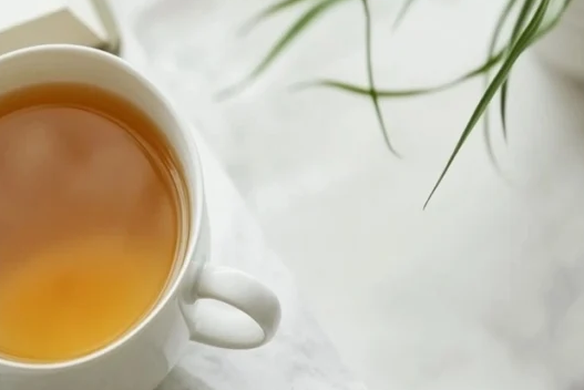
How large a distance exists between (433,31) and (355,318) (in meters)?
0.18

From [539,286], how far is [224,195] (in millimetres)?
195

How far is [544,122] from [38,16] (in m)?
0.29

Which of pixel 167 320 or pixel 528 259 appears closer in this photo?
pixel 167 320

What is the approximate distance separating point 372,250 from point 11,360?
27cm

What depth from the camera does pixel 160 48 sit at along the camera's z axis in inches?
28.2

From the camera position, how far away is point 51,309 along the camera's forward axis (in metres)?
0.46

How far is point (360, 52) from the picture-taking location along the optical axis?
71cm

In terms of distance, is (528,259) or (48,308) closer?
(48,308)

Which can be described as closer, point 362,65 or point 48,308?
point 48,308

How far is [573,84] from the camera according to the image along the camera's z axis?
0.69 meters

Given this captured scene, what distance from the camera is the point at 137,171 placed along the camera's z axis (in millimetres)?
490

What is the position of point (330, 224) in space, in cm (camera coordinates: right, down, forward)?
(2, 2, 67)

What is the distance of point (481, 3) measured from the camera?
72 cm

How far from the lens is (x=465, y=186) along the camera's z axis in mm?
673

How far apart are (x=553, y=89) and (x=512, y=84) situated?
0.02 m

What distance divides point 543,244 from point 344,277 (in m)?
0.11

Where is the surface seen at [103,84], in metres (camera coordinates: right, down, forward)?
(-0.08, -0.05, 0.48)

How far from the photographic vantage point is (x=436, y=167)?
675mm

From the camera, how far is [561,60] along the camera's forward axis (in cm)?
66

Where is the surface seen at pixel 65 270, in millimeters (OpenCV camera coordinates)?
(-90, 30, 469)
